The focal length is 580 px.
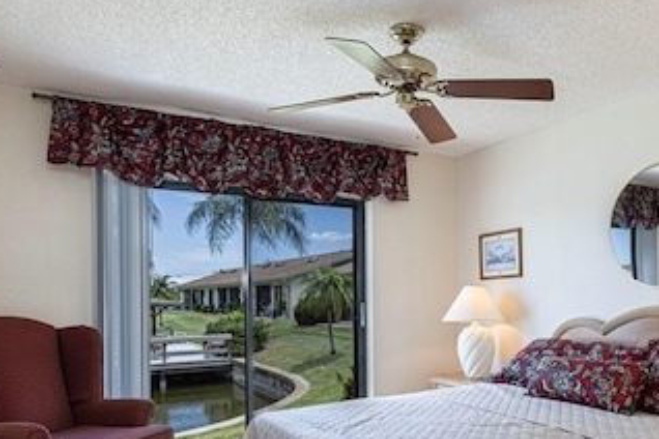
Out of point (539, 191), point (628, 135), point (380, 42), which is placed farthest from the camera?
point (539, 191)

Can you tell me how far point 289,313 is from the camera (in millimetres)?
4688

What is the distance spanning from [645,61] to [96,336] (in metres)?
3.44

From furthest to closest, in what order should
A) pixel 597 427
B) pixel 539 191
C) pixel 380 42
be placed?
pixel 539 191, pixel 380 42, pixel 597 427

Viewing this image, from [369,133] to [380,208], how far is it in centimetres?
64

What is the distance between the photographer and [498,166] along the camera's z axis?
15.3 ft

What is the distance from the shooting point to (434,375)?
4837 mm

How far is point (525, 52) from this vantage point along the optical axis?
2929 millimetres

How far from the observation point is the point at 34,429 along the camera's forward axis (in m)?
2.84

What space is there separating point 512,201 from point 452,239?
2.59 feet

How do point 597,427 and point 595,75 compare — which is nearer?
point 597,427

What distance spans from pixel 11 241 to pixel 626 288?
371 cm

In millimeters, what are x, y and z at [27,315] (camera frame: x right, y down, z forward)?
(-1739, 600, 3787)

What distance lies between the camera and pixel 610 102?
3.58 meters

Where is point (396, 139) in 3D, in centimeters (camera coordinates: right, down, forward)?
(56, -61, 466)

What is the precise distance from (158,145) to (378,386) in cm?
237

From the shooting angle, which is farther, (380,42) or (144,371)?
(144,371)

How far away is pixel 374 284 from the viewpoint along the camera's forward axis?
4723 mm

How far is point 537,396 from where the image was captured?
302 cm

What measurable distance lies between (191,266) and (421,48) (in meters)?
2.40

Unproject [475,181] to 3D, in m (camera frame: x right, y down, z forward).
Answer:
(1.26, -0.32, 4.92)

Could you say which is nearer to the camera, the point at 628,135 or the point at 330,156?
the point at 628,135

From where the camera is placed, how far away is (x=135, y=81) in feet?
12.0
